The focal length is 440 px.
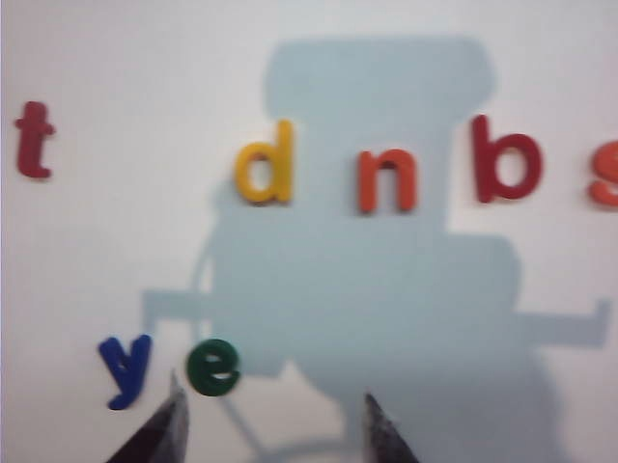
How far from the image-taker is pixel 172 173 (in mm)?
183

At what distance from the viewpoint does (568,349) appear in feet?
0.556

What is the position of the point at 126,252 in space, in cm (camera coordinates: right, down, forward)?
(-8.1, 1.0, 19.0)

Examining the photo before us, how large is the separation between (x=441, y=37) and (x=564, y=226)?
83mm

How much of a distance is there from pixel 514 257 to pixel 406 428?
0.083m

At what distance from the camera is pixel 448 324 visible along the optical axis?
0.175 metres

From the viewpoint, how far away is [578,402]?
17.2 centimetres

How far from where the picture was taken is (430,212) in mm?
170

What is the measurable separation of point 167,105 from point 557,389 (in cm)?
19.1

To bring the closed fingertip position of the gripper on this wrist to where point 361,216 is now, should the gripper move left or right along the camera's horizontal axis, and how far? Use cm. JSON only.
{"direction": "right", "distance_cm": 2.8}

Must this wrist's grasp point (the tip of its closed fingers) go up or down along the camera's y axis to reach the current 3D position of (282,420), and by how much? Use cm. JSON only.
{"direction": "down", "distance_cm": 4.5}

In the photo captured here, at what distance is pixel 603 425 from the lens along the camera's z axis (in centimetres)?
17.1

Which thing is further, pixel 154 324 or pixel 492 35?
pixel 154 324

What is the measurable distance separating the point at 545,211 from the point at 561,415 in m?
0.081

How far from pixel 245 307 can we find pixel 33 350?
10.5 centimetres

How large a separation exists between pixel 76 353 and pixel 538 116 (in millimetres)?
216

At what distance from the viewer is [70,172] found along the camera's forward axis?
189 mm

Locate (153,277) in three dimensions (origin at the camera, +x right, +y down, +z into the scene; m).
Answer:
(-0.070, 0.020, 0.190)

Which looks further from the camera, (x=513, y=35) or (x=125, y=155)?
(x=125, y=155)

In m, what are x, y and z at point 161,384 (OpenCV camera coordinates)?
(-0.068, 0.069, 0.196)

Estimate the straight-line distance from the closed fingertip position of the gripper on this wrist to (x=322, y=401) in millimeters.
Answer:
98

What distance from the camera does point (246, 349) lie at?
0.618 ft

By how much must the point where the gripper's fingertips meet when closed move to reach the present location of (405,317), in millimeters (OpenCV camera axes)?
(45, -2, 81)

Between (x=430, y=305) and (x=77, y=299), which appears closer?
(x=430, y=305)

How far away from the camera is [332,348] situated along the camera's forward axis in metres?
0.183
